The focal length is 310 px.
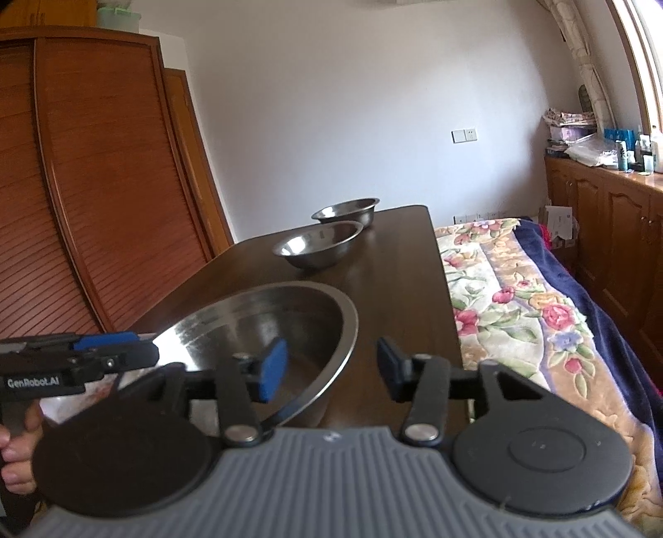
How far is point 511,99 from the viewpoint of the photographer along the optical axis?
145.7 centimetres

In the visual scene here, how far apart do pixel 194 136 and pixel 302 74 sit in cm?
88.9

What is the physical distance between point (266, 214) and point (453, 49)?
1.773m

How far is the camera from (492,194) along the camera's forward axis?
176.0 cm

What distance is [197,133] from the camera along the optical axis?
191.1 centimetres

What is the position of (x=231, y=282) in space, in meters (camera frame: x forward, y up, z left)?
(0.442, -0.018, 0.161)

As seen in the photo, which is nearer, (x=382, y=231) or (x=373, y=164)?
(x=382, y=231)

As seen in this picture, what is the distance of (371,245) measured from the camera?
16.99 inches

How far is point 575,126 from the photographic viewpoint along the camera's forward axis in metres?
1.177

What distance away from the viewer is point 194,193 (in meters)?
1.271

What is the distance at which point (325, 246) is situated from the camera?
0.429 meters

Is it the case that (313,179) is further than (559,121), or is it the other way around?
(313,179)

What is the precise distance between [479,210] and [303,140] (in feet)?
4.138

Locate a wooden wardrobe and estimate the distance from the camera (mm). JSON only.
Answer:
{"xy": [83, 186], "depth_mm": 729}

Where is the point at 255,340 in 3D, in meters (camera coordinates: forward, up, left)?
(0.194, -0.046, 0.055)

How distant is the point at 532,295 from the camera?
692 millimetres

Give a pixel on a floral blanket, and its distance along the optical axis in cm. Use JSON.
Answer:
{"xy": [539, 311], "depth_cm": 62.8}

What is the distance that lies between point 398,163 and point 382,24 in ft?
3.201

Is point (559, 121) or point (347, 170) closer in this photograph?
point (559, 121)
